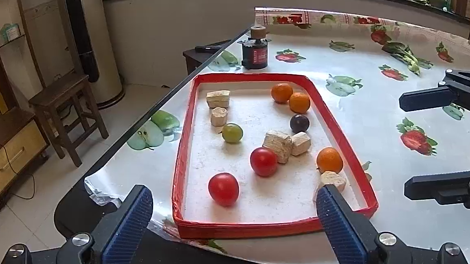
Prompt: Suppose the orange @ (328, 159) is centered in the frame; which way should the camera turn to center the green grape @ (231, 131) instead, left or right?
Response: Left.

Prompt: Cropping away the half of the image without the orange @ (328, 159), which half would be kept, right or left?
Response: Right.

